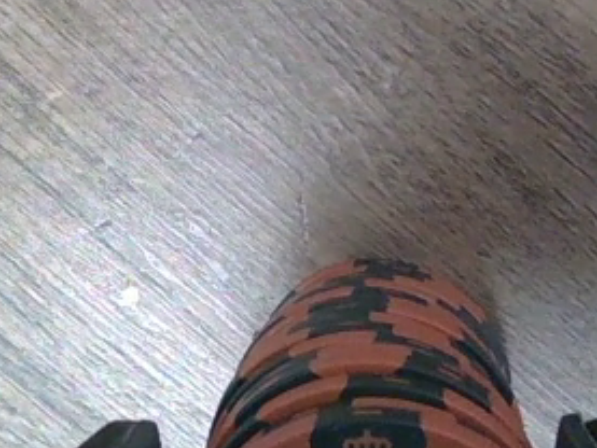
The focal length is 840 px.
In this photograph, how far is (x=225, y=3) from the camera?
129 mm

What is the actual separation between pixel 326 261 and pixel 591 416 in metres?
0.049

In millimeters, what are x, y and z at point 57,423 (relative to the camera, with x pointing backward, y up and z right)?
(-149, -34, -41)

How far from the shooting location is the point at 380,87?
128 millimetres

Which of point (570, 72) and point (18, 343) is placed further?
point (18, 343)

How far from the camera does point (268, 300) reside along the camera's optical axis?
138mm

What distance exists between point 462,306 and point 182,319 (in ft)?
0.153

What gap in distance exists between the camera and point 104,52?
133 mm

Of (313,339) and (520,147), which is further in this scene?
(520,147)

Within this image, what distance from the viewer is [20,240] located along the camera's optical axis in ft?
0.468

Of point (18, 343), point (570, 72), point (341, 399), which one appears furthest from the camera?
point (18, 343)

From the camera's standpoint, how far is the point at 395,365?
9.3cm

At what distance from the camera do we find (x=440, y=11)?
12.4 cm

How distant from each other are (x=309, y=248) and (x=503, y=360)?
0.035 meters

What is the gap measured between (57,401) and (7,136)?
0.046m

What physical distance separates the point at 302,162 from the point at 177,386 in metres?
0.044

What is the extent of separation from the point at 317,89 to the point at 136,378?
5.8 centimetres

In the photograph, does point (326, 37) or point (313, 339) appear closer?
point (313, 339)

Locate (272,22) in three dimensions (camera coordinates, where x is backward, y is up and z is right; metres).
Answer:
(-0.128, 0.031, -0.004)

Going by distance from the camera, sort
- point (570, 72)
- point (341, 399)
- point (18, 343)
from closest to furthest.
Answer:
point (341, 399) → point (570, 72) → point (18, 343)

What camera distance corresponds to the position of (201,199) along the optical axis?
0.446ft

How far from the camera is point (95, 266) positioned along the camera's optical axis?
141mm

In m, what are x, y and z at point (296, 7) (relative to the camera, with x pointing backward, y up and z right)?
(-0.127, 0.033, 0.000)
